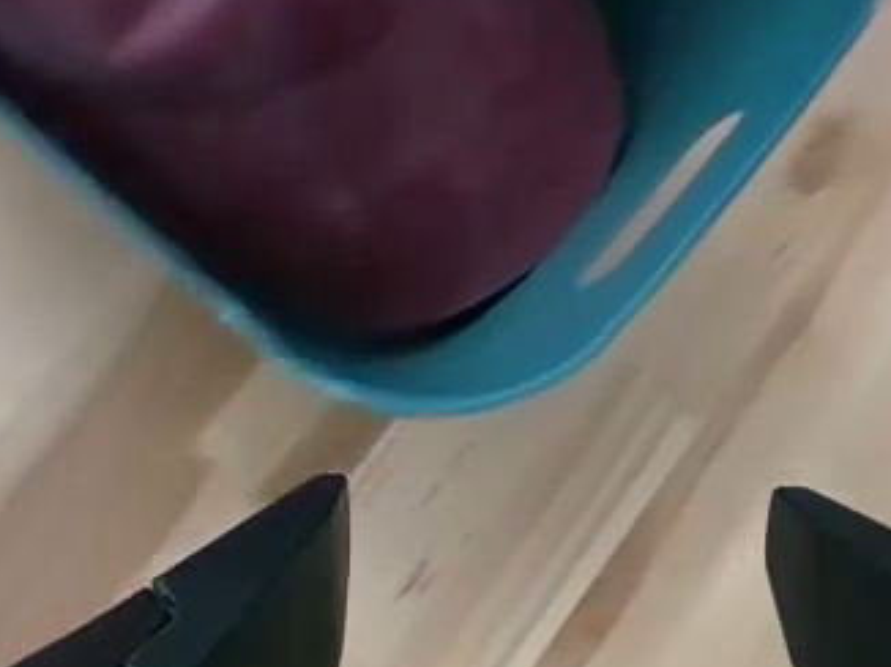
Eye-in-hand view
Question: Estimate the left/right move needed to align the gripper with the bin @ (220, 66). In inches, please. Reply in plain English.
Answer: The horizontal offset in the image from the tool tip to the bin @ (220, 66) is 3.0 inches to the left.

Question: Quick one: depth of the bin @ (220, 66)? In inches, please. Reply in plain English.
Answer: The bin @ (220, 66) is at a depth of 7.7 inches.

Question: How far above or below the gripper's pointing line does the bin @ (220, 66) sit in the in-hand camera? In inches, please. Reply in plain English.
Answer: In the eye-in-hand camera, the up/down gap between the gripper's aim and the bin @ (220, 66) is 2.1 inches up.

